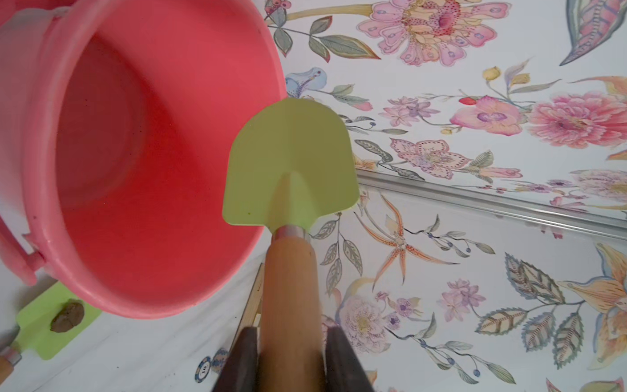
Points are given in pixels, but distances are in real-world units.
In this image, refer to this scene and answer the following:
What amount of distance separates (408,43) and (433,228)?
49.1cm

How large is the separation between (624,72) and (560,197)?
1.193 ft

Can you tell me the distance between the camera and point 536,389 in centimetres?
63.1

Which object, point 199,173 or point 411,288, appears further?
point 411,288

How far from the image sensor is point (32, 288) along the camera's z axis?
266 millimetres

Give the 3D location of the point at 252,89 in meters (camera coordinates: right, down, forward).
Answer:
(-0.054, -0.087, 0.253)

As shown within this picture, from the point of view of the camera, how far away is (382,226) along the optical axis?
2.589 ft

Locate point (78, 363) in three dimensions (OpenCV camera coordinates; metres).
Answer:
(-0.261, 0.173, 0.324)

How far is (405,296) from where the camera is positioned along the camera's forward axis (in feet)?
2.413

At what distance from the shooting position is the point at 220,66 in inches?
9.76

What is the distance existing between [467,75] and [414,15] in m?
0.113

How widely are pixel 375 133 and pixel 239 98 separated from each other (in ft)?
1.322

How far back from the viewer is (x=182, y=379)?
0.500 m

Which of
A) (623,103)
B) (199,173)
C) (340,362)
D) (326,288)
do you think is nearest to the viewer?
(340,362)

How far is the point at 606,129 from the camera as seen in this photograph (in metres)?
0.411

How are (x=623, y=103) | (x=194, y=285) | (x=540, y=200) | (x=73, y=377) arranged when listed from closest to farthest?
(x=194, y=285), (x=73, y=377), (x=623, y=103), (x=540, y=200)

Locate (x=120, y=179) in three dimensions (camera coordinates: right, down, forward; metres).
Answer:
(-0.208, -0.017, 0.306)

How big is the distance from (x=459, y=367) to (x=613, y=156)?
18.10 inches

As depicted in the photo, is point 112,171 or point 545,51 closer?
point 112,171

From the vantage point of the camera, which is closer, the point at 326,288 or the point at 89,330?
the point at 89,330

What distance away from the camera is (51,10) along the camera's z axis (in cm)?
17.1

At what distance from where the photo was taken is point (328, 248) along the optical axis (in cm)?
81.2

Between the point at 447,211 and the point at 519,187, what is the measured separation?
0.157 metres
